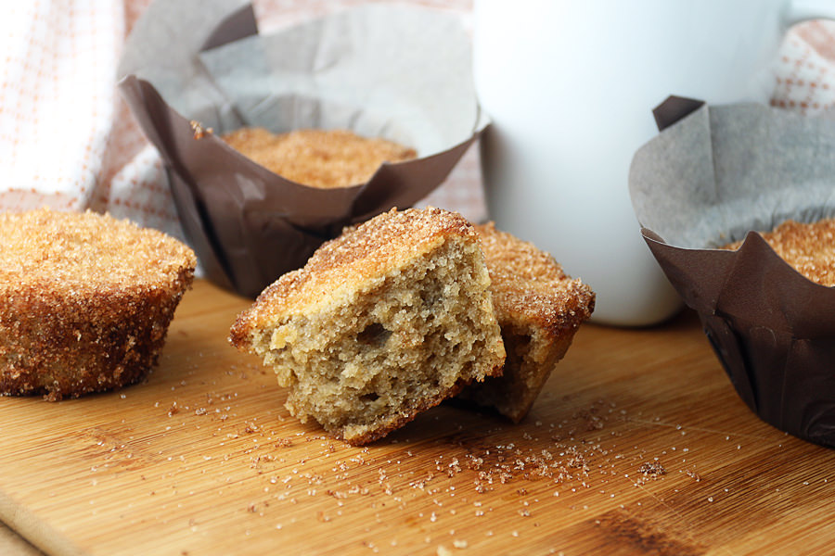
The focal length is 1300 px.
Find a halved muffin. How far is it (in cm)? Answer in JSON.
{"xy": [378, 324], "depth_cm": 33.5}
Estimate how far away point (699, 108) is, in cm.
40.7
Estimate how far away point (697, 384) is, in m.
0.396
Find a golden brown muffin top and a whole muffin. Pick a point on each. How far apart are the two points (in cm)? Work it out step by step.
Golden brown muffin top: at (354, 262), depth ≈ 33.0 cm
Whole muffin: at (317, 154), depth ≈ 45.3 cm
Offset in the image plane ≈ 4.4 cm
Depth offset = 45.3 - 33.0 = 12.3 cm
Distance = √(offset in the image plane² + depth offset²) = √(4.4² + 12.3²) = 13.1 cm
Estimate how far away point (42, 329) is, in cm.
34.3
